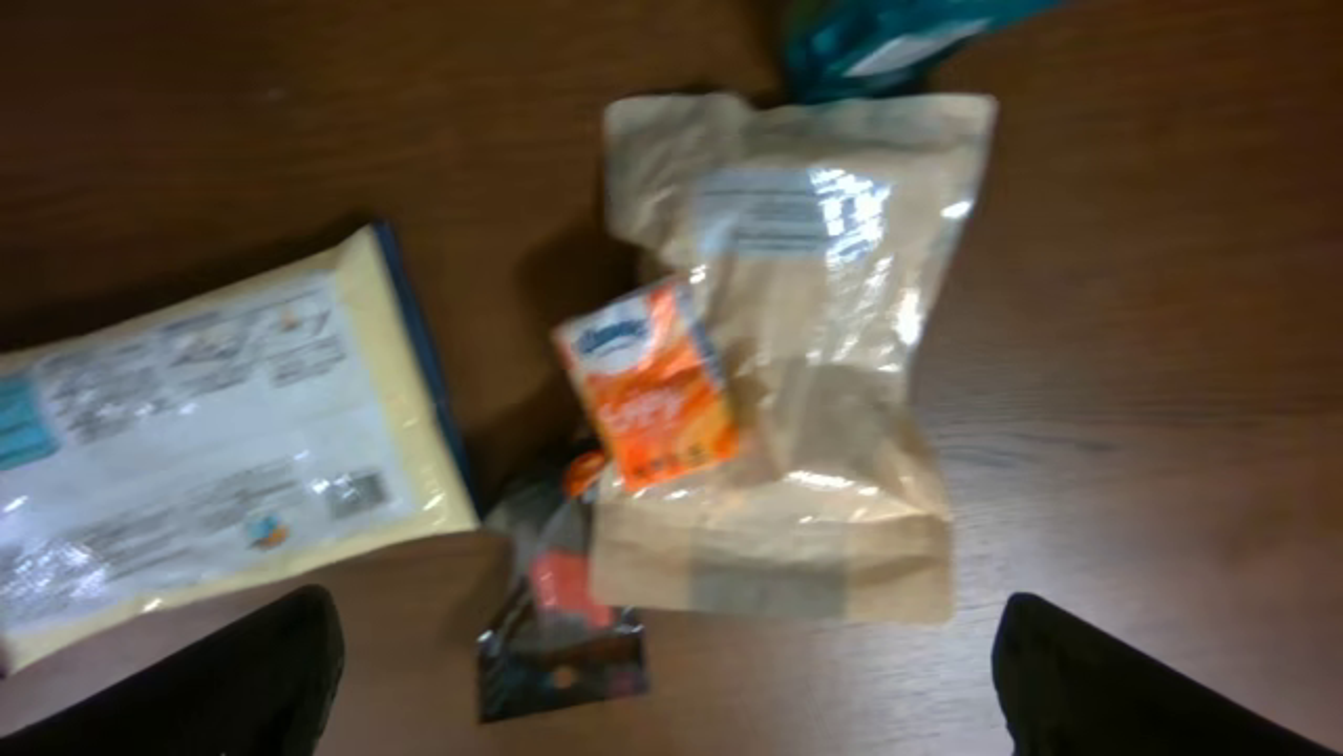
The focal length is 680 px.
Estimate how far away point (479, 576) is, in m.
0.32
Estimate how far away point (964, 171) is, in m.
0.27
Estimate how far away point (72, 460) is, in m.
0.27
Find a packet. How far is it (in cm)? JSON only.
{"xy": [800, 206], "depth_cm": 25.8}
